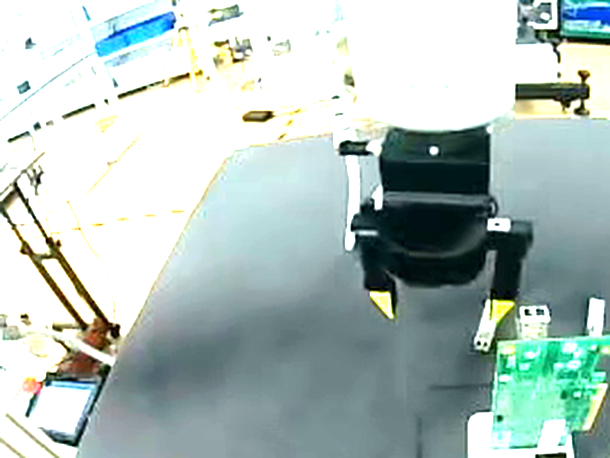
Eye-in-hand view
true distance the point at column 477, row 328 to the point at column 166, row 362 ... 31.3 cm.
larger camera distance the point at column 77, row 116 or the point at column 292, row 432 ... The point at column 77, row 116.
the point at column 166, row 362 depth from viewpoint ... 47.0 cm.
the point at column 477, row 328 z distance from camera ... 40.3 cm.
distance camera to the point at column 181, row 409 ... 41.6 cm.
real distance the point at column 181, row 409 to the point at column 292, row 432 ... 11.7 cm.
